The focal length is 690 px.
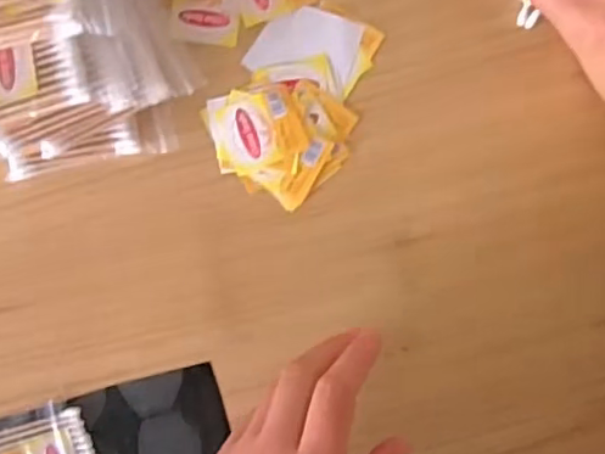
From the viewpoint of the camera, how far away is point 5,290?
0.38m

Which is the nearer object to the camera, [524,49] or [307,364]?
[307,364]

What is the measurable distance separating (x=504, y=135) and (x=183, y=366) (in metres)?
0.22

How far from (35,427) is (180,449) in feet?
0.27

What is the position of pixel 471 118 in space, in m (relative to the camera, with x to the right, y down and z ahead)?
(0.092, -0.060, 0.405)

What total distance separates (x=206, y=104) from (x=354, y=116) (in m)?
0.08

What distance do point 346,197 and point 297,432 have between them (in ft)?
0.46

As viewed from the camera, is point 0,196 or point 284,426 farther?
point 0,196

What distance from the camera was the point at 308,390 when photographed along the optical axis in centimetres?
31.7

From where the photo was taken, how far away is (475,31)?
1.323 feet

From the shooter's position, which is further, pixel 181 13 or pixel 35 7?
pixel 181 13

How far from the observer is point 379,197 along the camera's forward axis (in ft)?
1.29

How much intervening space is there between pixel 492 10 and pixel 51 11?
23.8 centimetres

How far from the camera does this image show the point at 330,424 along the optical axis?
11.86 inches

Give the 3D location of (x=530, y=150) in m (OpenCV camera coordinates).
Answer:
(0.125, -0.042, 0.409)

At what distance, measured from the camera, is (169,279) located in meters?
0.38

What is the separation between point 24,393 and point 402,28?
294 mm

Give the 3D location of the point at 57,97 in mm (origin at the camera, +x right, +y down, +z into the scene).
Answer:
(-117, -62, 321)

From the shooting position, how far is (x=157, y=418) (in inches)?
14.86

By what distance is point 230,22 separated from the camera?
0.39 m

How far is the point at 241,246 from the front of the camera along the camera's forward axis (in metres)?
0.39
